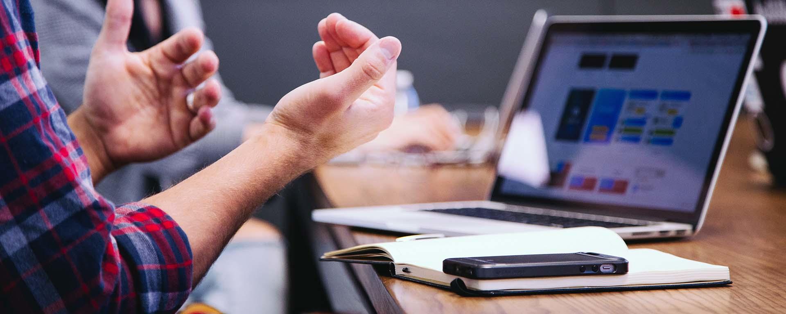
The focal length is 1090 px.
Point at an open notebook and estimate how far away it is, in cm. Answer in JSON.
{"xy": [535, 243], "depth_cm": 72.3}
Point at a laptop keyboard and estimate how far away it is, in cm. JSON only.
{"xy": [529, 217], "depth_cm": 92.9}
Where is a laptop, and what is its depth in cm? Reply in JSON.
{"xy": [604, 129], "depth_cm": 98.8}
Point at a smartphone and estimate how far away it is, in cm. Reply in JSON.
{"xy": [535, 266], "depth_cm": 66.9}
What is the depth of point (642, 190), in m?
0.926
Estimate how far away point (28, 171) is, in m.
0.675
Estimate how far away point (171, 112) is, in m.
1.017
